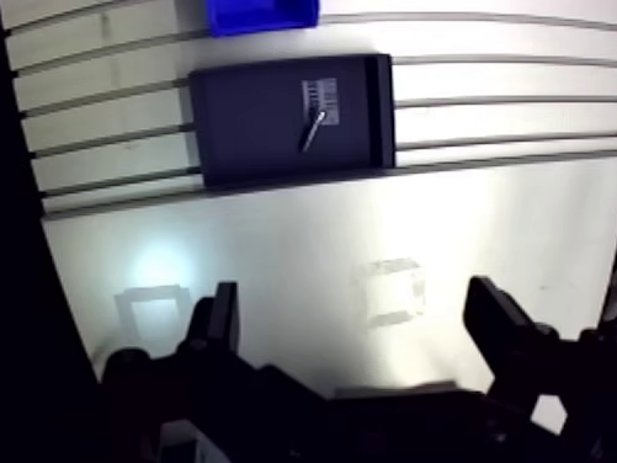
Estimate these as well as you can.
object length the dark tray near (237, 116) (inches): 8.3
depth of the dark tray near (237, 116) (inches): 19.5
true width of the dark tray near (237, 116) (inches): 5.3
